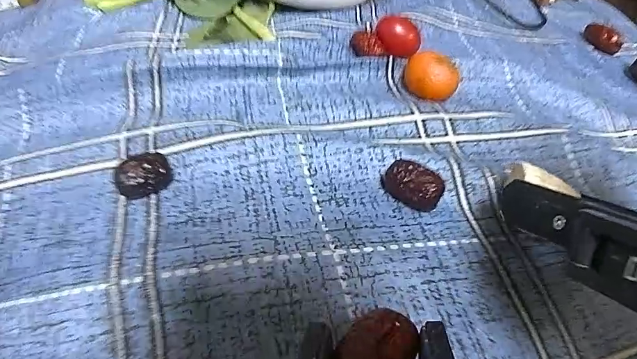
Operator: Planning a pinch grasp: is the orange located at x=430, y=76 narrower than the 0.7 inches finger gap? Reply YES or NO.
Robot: NO
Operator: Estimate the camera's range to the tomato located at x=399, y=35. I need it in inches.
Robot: 10.2 inches
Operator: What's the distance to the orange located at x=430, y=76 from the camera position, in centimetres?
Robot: 23.6 centimetres
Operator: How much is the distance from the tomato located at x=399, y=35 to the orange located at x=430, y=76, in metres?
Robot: 0.047 metres
